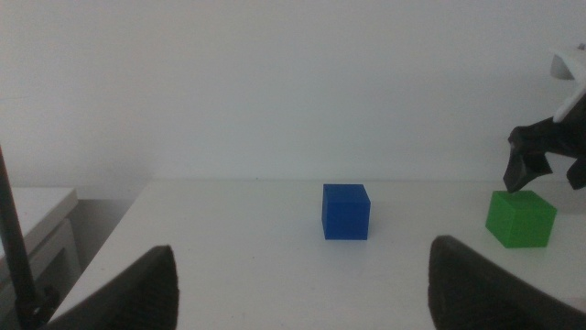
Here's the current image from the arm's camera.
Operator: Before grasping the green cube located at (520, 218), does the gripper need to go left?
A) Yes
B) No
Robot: B)
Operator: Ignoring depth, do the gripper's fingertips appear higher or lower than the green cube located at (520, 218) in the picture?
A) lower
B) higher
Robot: A)
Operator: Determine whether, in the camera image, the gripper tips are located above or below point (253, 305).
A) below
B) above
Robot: B)
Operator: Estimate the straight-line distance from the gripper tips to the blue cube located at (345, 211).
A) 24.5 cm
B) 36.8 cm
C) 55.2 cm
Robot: B)
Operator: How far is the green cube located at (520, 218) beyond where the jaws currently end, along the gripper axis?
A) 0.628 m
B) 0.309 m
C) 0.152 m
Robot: B)
